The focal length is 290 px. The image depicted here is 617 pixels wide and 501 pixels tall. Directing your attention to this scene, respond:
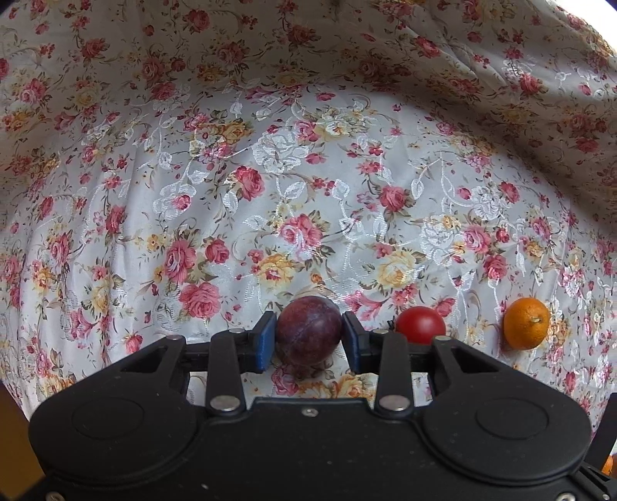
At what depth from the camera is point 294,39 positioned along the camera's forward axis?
229mm

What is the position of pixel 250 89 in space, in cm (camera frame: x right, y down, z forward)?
(-5.9, -15.7, 24.4)

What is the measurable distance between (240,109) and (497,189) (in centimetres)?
24.9

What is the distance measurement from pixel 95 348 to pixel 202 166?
0.533 ft

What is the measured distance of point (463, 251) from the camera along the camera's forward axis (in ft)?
0.663

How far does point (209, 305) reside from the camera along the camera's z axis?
175 millimetres

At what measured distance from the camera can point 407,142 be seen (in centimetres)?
22.7

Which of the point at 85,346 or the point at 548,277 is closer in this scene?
the point at 85,346

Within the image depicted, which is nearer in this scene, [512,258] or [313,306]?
[313,306]

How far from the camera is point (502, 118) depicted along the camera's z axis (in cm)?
23.4

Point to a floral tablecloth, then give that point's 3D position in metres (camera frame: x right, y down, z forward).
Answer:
[270,174], at (-0.031, -0.057, 0.208)

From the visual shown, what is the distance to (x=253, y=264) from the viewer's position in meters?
0.186

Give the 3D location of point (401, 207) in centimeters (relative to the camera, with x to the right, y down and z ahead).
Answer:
(6.7, -3.2, 20.6)

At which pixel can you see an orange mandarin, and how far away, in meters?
(526, 324), 0.162 meters

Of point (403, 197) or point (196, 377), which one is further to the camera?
point (403, 197)

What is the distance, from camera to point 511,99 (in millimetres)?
195

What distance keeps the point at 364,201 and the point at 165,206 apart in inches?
5.81

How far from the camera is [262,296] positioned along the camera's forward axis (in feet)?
0.593

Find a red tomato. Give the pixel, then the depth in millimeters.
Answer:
(420,326), 160 millimeters

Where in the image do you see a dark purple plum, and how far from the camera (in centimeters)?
(308, 333), 12.9 centimeters

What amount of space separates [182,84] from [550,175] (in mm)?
430
